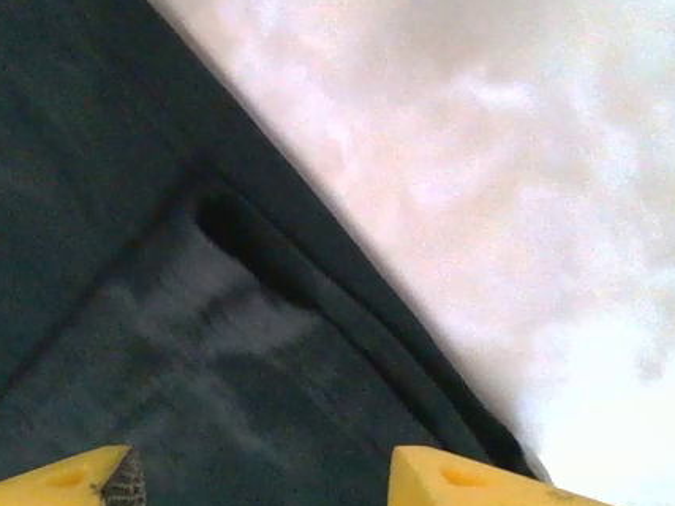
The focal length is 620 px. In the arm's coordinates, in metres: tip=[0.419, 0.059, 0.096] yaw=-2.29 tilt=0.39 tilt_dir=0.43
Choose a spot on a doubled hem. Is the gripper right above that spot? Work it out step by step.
Doubled hem: pixel (293, 285)
Where the gripper would land: (373, 286)
Offset right in the image ≈ -0.022 m
Offset up in the image ≈ -0.002 m
Image right, in the arm's axes = (cos(yaw), sin(yaw)) = (cos(-2.29), sin(-2.29)) = (-0.659, -0.752)
Image up, in the arm's axes = (-sin(yaw), cos(yaw)) = (0.752, -0.659)
Move = offset right · image right + offset up · image up = -0.022 · (-0.659, -0.752) + (-0.002) · (0.752, -0.659) = (0.013, 0.018) m
New position = tip + move = (0.419, 0.059) + (0.013, 0.018) = (0.432, 0.077) m
Distance to move = √(0.013² + 0.018²) = 0.022 m
Lined up (within 0.02 m)? 0.022 ≥ 0.02, so no
